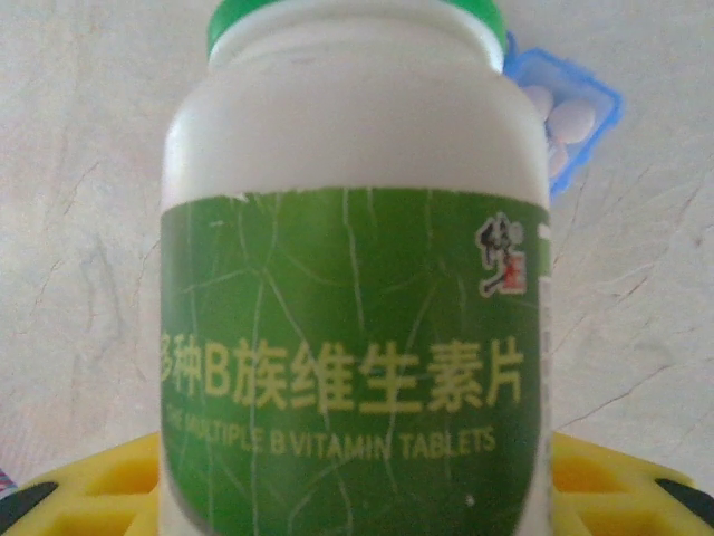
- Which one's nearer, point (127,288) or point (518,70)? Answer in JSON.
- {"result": "point (518,70)"}
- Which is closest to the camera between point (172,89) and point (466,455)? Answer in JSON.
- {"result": "point (466,455)"}
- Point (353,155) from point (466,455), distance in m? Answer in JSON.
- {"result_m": 0.038}
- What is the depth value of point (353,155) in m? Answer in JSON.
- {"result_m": 0.052}
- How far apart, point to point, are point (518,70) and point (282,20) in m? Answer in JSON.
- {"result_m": 0.088}
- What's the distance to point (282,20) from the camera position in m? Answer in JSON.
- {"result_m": 0.062}
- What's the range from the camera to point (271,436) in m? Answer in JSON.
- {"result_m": 0.051}
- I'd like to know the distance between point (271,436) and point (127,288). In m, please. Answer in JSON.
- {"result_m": 0.225}
